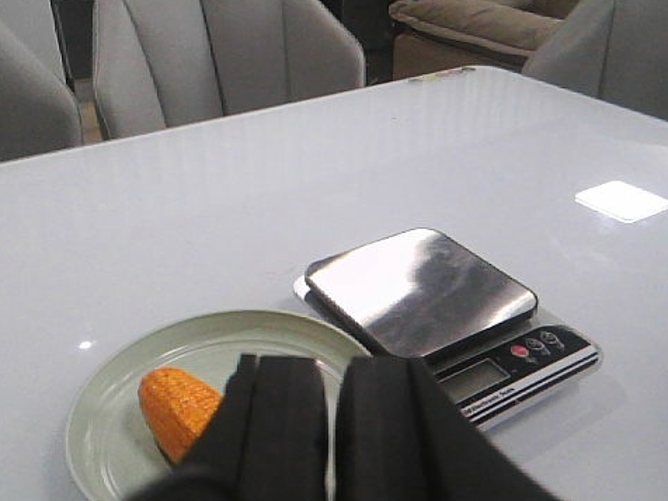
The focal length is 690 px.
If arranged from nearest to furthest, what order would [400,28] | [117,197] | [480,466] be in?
1. [480,466]
2. [117,197]
3. [400,28]

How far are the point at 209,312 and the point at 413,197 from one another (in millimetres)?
280

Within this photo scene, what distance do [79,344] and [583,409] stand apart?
368 mm

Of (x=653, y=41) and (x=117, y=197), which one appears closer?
(x=117, y=197)

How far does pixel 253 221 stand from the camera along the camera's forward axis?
695 mm

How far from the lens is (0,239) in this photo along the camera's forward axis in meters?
0.669

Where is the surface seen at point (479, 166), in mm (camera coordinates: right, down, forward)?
(170, -99, 806)

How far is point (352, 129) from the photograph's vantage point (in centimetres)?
91.0

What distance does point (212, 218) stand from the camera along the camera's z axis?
702 millimetres

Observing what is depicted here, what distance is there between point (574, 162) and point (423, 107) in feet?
0.821

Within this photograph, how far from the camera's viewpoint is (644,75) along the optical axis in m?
1.125

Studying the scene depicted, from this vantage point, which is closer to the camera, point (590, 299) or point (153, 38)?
point (590, 299)

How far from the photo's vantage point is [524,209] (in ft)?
2.338

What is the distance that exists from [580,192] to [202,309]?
0.431 meters

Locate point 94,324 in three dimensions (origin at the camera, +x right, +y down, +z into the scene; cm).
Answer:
(-18.9, 5.9, 54.8)

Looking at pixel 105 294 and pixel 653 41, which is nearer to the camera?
pixel 105 294

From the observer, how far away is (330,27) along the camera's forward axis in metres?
1.218

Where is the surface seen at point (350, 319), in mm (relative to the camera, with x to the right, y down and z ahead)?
(11, 49, 489)

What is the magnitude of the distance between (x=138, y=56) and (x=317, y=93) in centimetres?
31.9

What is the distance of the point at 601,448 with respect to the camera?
17.16 inches

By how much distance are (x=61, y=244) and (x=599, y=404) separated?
490mm

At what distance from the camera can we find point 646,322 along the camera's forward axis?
54.8cm

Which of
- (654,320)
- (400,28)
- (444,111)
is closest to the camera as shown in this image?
(654,320)
